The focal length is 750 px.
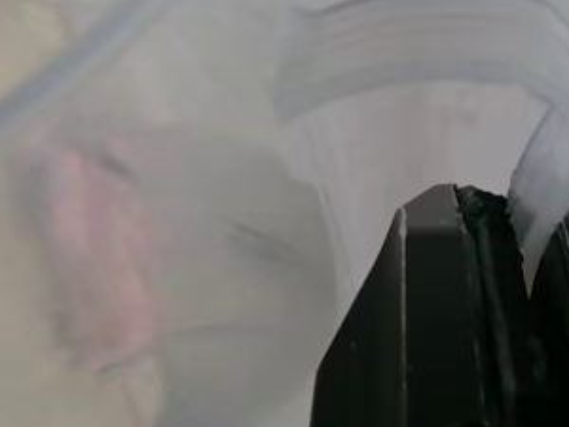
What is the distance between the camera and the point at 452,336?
6.2cm

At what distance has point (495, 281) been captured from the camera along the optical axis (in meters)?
0.068

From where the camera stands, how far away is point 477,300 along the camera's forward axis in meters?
0.066

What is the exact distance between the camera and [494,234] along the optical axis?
7.2cm

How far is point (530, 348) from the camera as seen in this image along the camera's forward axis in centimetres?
6.3

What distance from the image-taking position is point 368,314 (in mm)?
66

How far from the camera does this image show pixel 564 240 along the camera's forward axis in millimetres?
67
